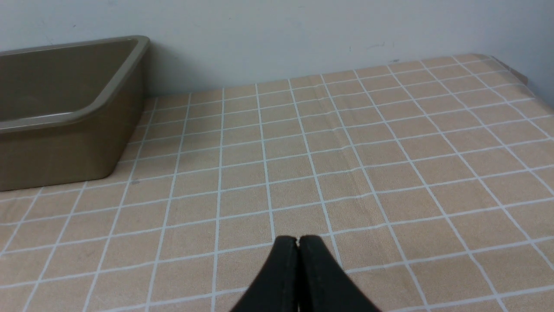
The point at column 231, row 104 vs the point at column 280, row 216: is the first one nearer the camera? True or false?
False.

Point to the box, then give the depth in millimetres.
column 65, row 143, 376 millimetres

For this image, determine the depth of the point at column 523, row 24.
563 millimetres.

